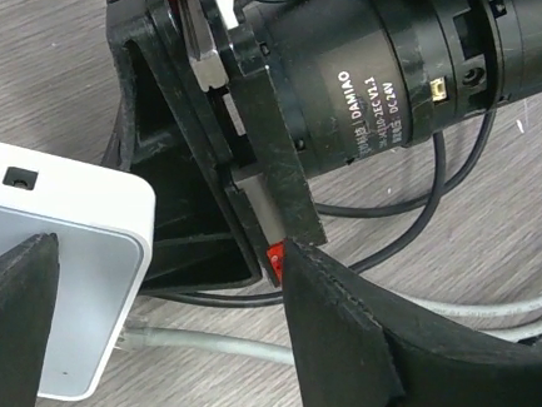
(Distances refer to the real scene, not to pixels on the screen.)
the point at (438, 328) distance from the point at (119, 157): 10 centimetres
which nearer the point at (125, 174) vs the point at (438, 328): the point at (438, 328)
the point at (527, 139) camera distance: 36 centimetres
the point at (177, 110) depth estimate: 14 centimetres
